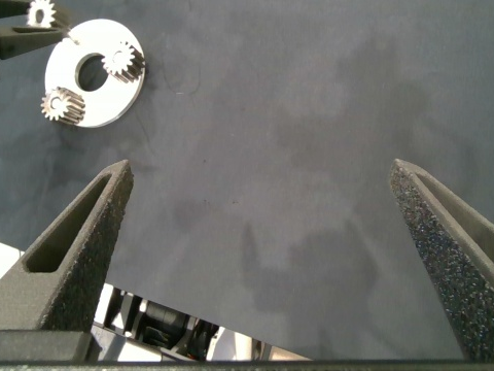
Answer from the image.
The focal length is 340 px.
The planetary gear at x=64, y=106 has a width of 2.2 in.
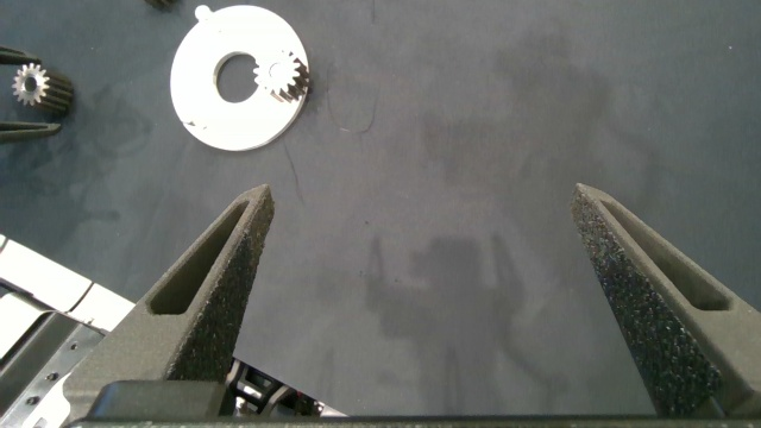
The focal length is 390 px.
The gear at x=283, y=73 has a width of 1.5 in.
